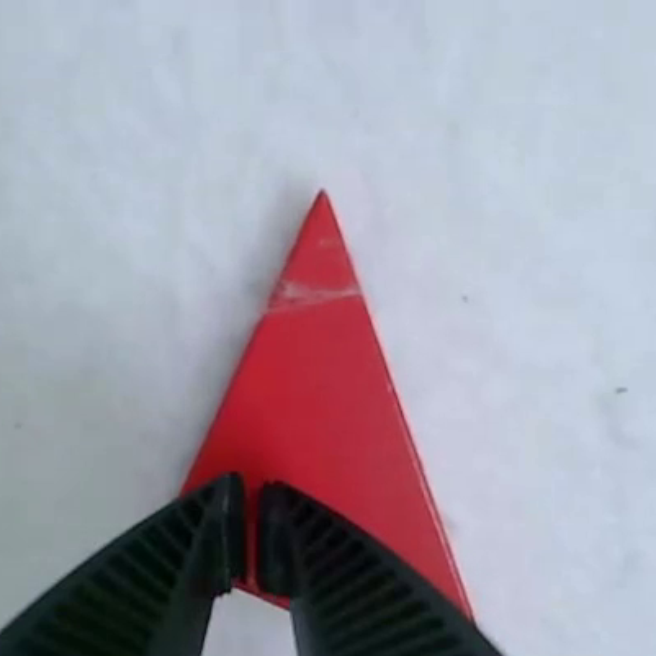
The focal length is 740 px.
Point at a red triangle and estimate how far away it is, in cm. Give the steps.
Pixel: (314, 378)
Endpoints: (188, 475), (402, 402)
Apparent size = √((402 - 188)² + (475 - 402)²) = 226 px
Physical size ≈ 4.0 cm
Distance = focal length · physical size / apparent size = 740 · 4.0 / 226 = 13.1 cm
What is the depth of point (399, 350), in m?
0.129
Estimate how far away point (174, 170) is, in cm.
12.4
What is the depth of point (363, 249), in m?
0.126
